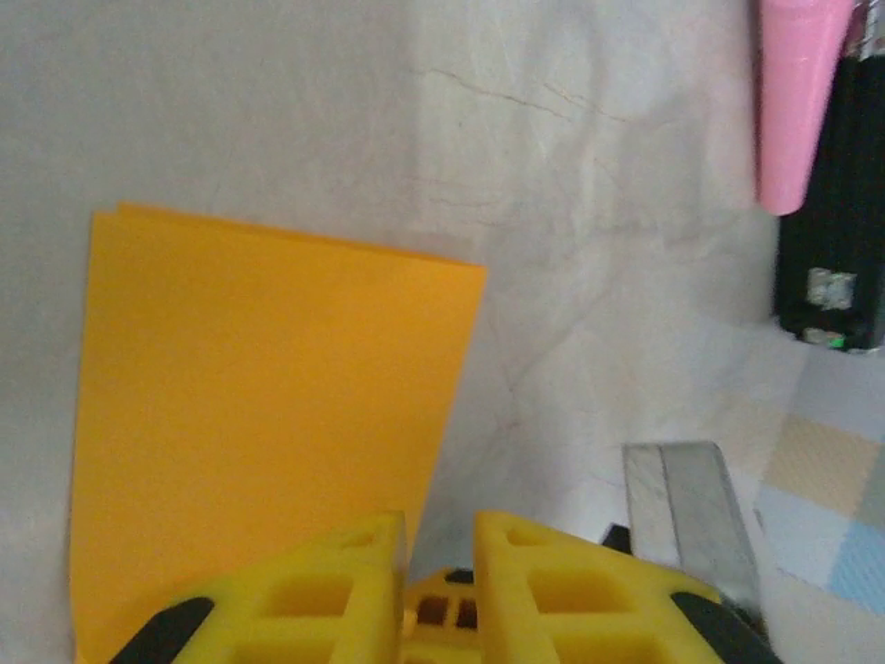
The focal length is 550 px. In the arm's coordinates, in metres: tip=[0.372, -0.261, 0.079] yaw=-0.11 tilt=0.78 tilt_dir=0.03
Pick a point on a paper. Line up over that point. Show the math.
Paper: pixel (268, 372)
Where the gripper would land: (267, 419)
Offset right in the image ≈ 0.002 m
Offset up in the image ≈ 0.012 m
Image right, in the arm's axes = (cos(yaw), sin(yaw)) = (cos(-0.11), sin(-0.11)) = (0.994, -0.110)
Image up, in the arm's axes = (-sin(yaw), cos(yaw)) = (0.110, 0.994)
Move = offset right * image right + offset up * image up = 0.002 * (0.994, -0.110) + 0.012 * (0.110, 0.994) = (0.003, 0.012) m
New position = tip + move = (0.372, -0.261) + (0.003, 0.012) = (0.375, -0.249) m
Distance to move = sqrt(0.003^2 + 0.012^2) = 0.012 m
Lined up before moving (within 0.02 m)? 0.012 < 0.02, so yes
